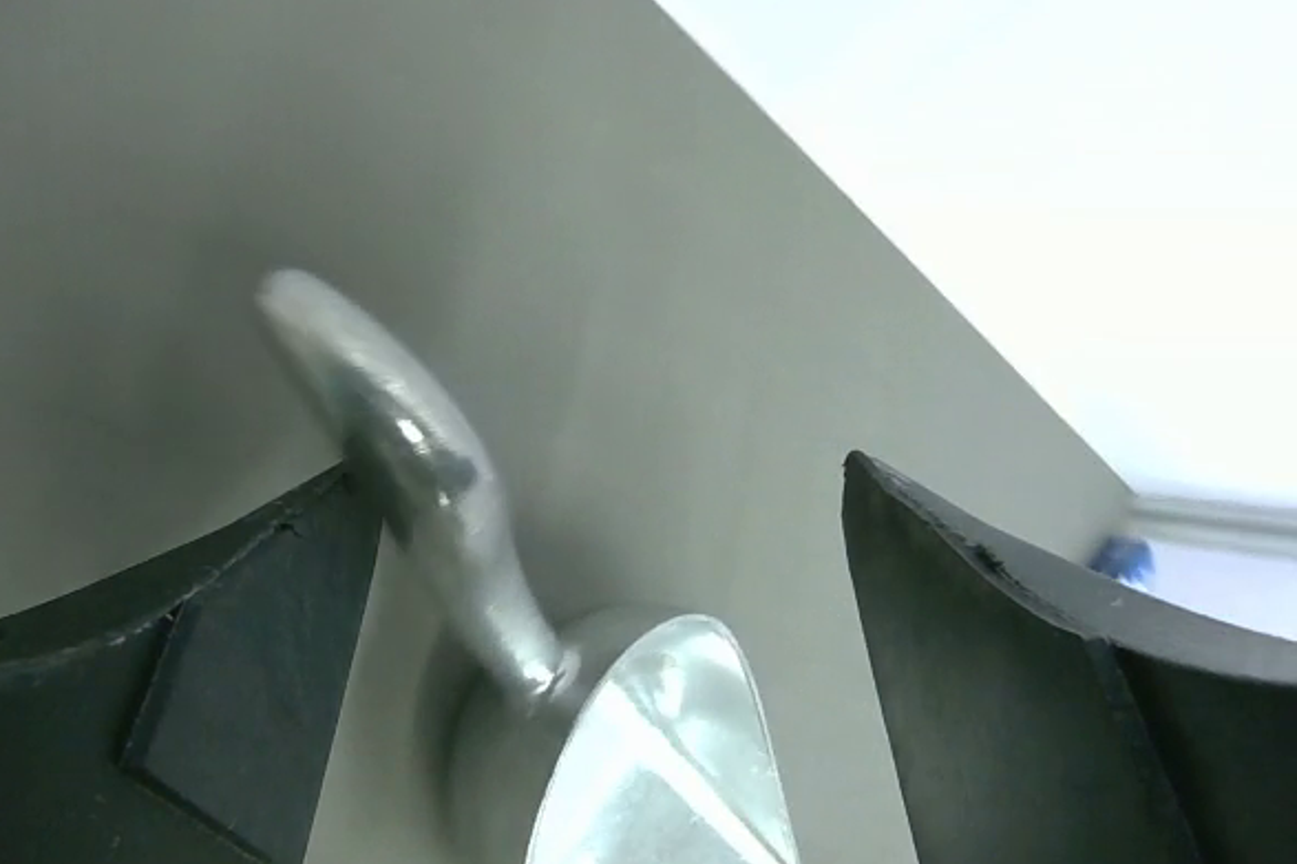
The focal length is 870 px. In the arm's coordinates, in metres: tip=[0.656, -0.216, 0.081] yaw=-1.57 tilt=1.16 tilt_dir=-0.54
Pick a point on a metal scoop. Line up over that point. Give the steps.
Metal scoop: at (546, 677)
Where the gripper would land: (425, 464)
Offset right in the image: about 0.013 m
Offset up in the image: about -0.043 m
Image right, in the arm's axes = (cos(yaw), sin(yaw)) = (cos(-1.57), sin(-1.57)) = (0.001, -1.000)
Image up, in the arm's axes = (-sin(yaw), cos(yaw)) = (1.000, 0.001)
Move = offset right * image right + offset up * image up = 0.013 * (0.001, -1.000) + (-0.043) * (1.000, 0.001) = (-0.043, -0.013) m
Target = tip + move = (0.656, -0.216) + (-0.043, -0.013) = (0.613, -0.229) m
Length of the move = sqrt((-0.043)^2 + (-0.013)^2) = 0.045 m
Lined up already (within 0.02 m)? 0.045 >= 0.02, so no
